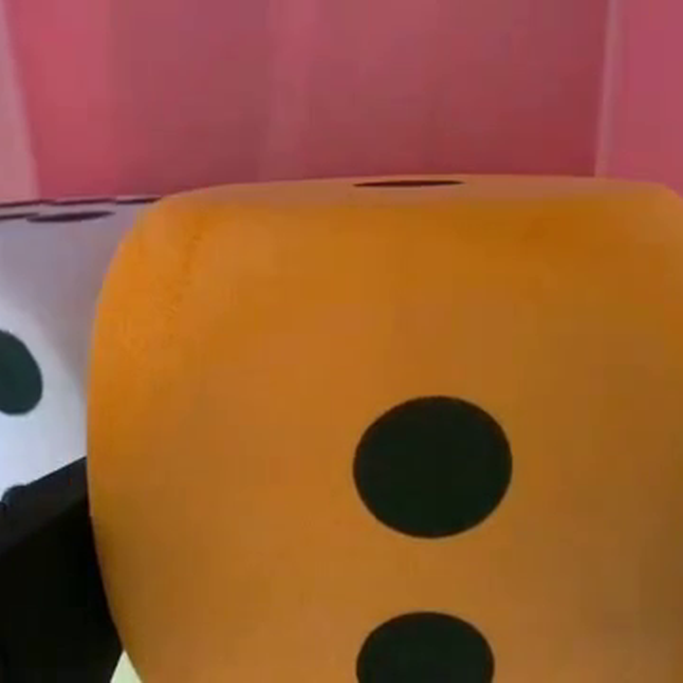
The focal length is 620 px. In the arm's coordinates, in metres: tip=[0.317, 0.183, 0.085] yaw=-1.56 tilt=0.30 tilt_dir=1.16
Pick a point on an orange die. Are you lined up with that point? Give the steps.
Orange die: at (425, 380)
Going straight down, the gripper lands at: (392, 454)
Offset right in the image: about 0.010 m
Offset up in the image: about 0.025 m
Image right, in the arm's axes = (cos(yaw), sin(yaw)) = (cos(-1.56), sin(-1.56)) = (0.011, -1.000)
Image up, in the arm's axes = (-sin(yaw), cos(yaw)) = (1.000, 0.011)
Move = offset right * image right + offset up * image up = 0.010 * (0.011, -1.000) + 0.025 * (1.000, 0.011) = (0.025, -0.010) m
New position = tip + move = (0.317, 0.183) + (0.025, -0.010) = (0.342, 0.173) m
Distance to move = sqrt(0.025^2 + (-0.010)^2) = 0.027 m
Lined up (within 0.02 m)? 0.027 >= 0.02, so no
